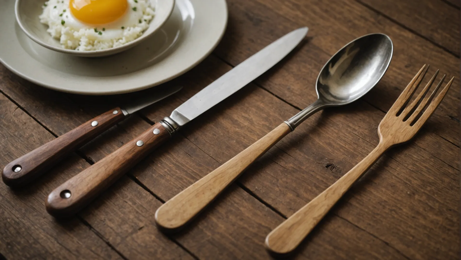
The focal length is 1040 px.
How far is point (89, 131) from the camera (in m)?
0.691
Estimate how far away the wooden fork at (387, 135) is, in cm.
69.2
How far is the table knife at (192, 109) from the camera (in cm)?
70.1
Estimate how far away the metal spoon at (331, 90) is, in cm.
73.3
